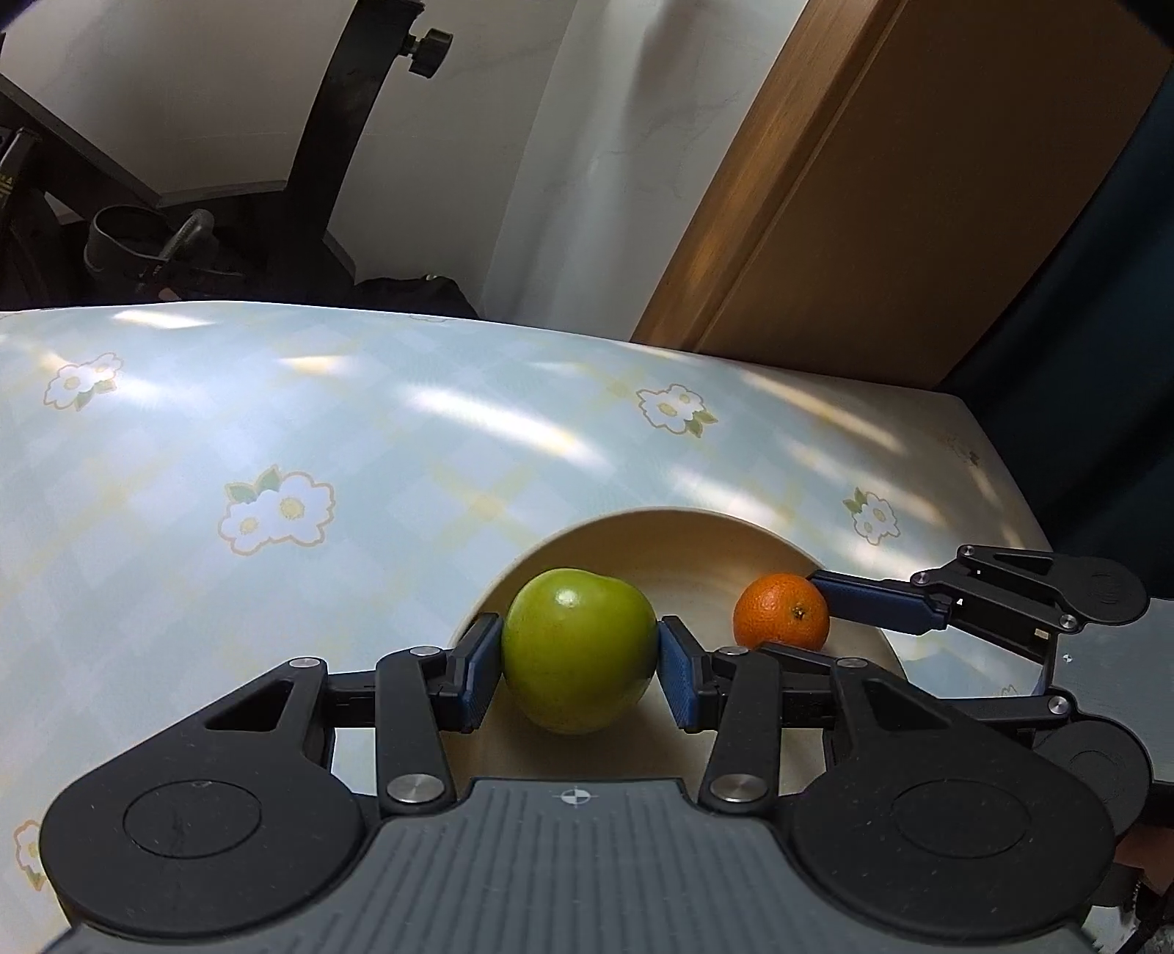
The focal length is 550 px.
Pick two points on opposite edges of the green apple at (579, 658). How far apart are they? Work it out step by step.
True span ~ 4.5 cm
Endpoints: (579, 569), (579, 734)
Apparent span = 734 - 569 = 165 px
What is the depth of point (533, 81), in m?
0.640
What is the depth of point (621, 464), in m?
0.253
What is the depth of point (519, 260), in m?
0.764
